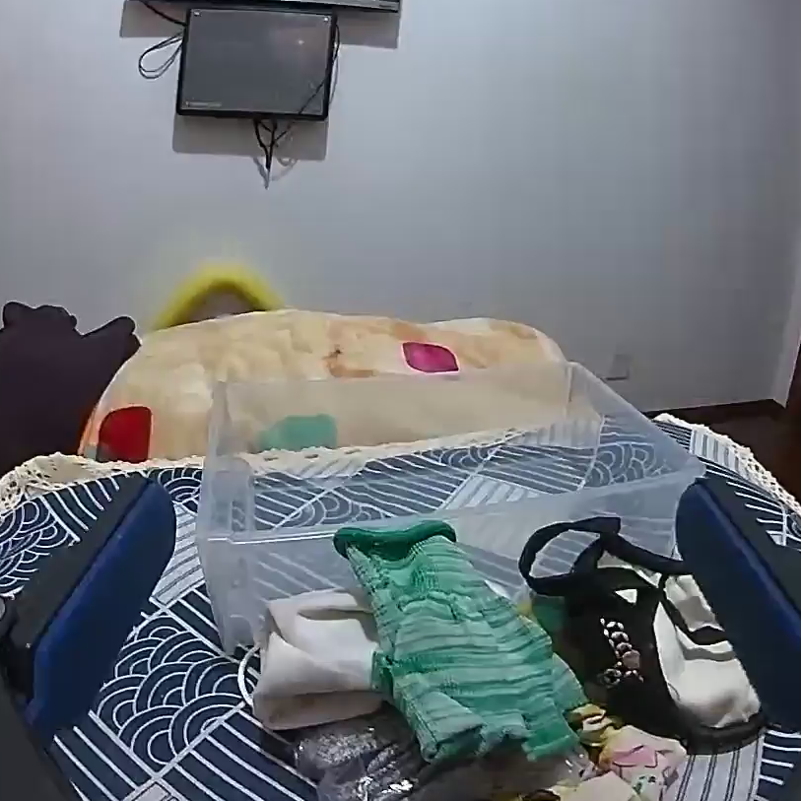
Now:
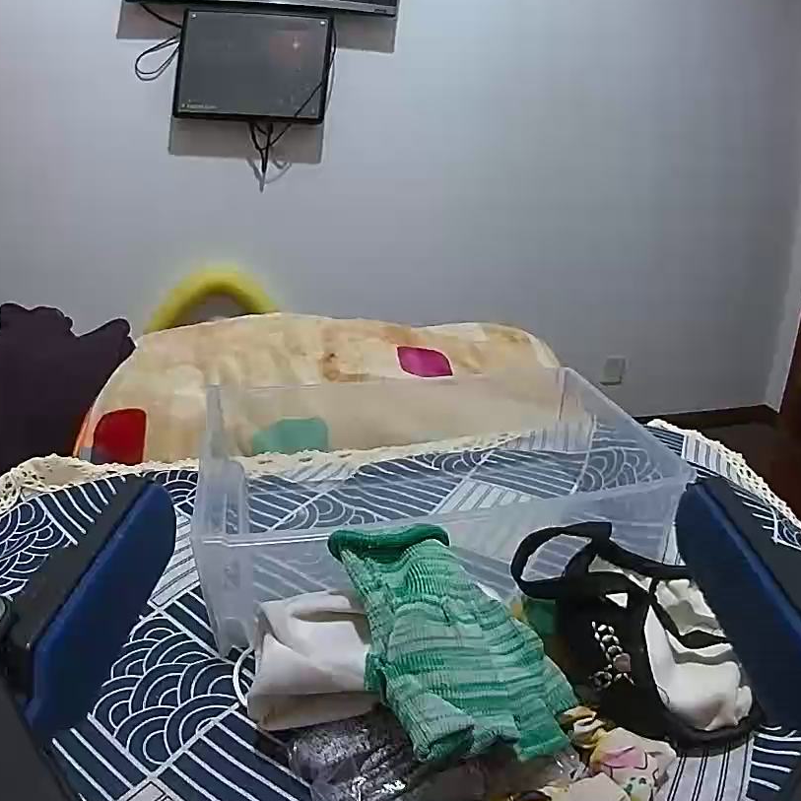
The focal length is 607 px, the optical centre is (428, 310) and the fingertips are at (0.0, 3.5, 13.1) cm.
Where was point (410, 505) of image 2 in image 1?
[416, 502]
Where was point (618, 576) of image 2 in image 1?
[627, 572]
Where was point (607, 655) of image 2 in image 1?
[616, 652]
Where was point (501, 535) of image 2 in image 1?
[509, 531]
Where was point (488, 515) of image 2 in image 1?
[495, 512]
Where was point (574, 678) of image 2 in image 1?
[583, 676]
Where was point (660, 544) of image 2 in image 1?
[669, 540]
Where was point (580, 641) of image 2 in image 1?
[589, 639]
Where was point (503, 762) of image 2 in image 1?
[512, 761]
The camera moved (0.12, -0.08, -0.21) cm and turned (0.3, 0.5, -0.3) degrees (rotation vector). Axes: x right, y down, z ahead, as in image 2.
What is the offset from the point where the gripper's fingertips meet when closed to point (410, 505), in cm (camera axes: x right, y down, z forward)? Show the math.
Same point in image 1: (416, 502)
Lens distortion: small
Corrected for the turn = (416, 502) rotated by (-0.3, -0.5, 0.3) degrees = (410, 505)
Shift in x = 410 - 410 = 0 px, too small to triangulate
Depth by eye ≈ 38.3 cm
Right of the camera ≈ -1.2 cm
Down from the camera ≈ 12.8 cm
From the fingertips = (right, down, depth) - fingertips = (-1.2, 12.8, 38.3) - (0.0, 3.5, 13.1) = (-1.2, 9.3, 25.2) cm
Would the fingertips close on that exact spot? no
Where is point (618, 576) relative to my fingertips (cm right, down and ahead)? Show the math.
Same point in image 1: (627, 572)
Lens distortion: too large to triangulate
Depth by eye ≈ 22.0 cm
Right of the camera ≈ 7.7 cm
Down from the camera ≈ 10.8 cm
From the fingertips = (right, down, depth) - fingertips = (7.7, 10.8, 22.0) - (0.0, 3.5, 13.1) = (7.7, 7.3, 8.9) cm
Would the fingertips close on that exact spot? no
